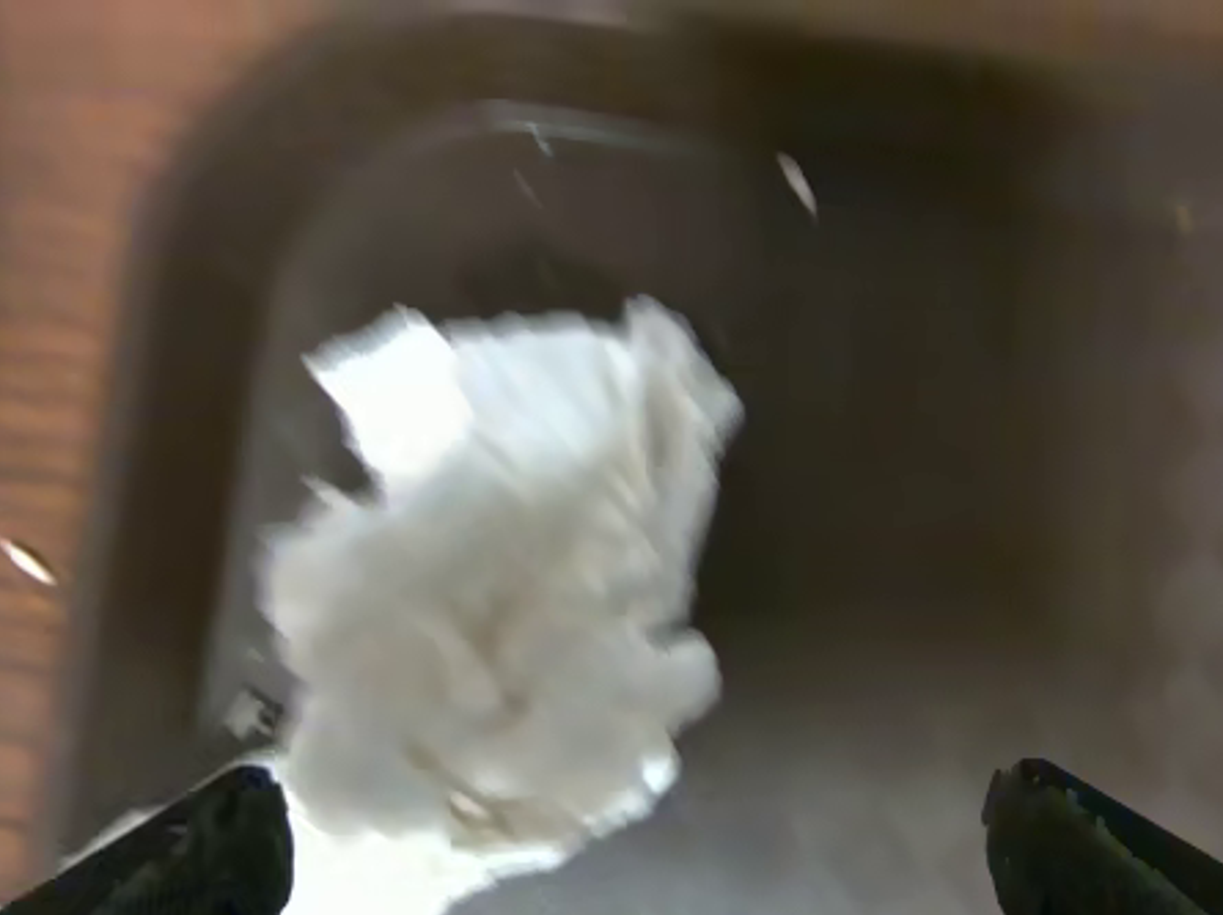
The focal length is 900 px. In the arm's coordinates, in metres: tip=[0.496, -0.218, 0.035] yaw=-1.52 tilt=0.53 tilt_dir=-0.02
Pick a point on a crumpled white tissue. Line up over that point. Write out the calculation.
Crumpled white tissue: at (504, 594)
Going straight down, the gripper lands at: (622, 794)
Offset right in the image ~ -0.013 m
Offset up in the image ~ 0.024 m
Image right, in the arm's axes = (cos(yaw), sin(yaw)) = (cos(-1.52), sin(-1.52)) = (0.051, -0.999)
Image up, in the arm's axes = (-sin(yaw), cos(yaw)) = (0.999, 0.051)
Move = offset right * image right + offset up * image up = -0.013 * (0.051, -0.999) + 0.024 * (0.999, 0.051) = (0.023, 0.014) m
Goal = tip + move = (0.496, -0.218) + (0.023, 0.014) = (0.519, -0.204) m
Distance to move = sqrt(0.023**2 + 0.014**2) = 0.027 m
Lined up already (within 0.02 m)? 0.027 >= 0.02, so no
